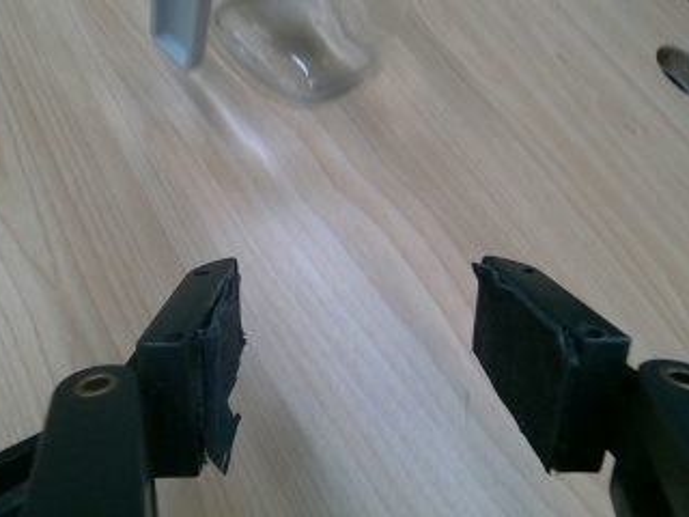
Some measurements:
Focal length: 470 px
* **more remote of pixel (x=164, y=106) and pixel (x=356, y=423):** pixel (x=164, y=106)
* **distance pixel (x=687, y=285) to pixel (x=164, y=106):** 25.6 cm
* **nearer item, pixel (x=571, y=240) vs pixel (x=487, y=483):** pixel (x=487, y=483)
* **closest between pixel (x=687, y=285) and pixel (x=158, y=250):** pixel (x=158, y=250)
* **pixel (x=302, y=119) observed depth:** 20.3 cm
